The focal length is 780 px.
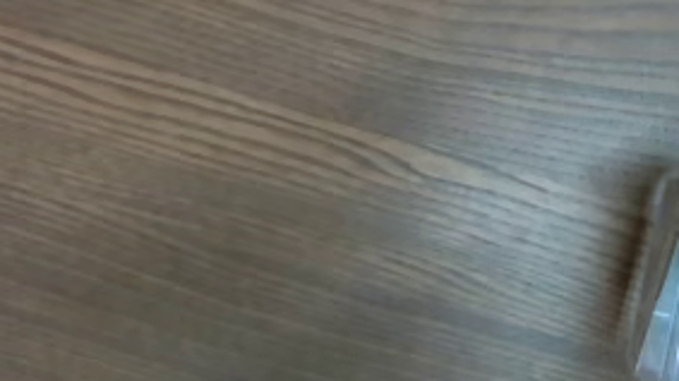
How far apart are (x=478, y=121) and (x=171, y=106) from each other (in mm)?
142

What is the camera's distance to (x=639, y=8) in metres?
0.365

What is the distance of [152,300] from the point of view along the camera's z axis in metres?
0.379

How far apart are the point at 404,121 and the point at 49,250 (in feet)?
0.566

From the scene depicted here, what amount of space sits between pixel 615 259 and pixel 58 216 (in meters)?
0.260

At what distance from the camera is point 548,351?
0.361 metres

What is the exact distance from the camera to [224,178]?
1.243 feet

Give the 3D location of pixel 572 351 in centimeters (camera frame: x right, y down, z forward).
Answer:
(11.2, 7.7, 36.0)

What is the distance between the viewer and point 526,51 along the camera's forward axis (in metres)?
0.368

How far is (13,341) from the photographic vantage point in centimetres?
38.5

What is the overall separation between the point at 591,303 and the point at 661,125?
0.305 ft

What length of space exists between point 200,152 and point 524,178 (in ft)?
0.496

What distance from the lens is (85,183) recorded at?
384 mm

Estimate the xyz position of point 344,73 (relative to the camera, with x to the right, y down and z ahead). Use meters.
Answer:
(0.004, -0.054, 0.376)

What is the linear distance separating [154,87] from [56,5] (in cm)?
5.6

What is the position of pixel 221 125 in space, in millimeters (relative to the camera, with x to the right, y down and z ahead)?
(-52, -29, 380)

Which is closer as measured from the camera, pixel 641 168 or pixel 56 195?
pixel 641 168

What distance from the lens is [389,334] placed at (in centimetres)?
36.9

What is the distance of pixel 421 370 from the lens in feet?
1.203

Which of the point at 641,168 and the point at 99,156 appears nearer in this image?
the point at 641,168
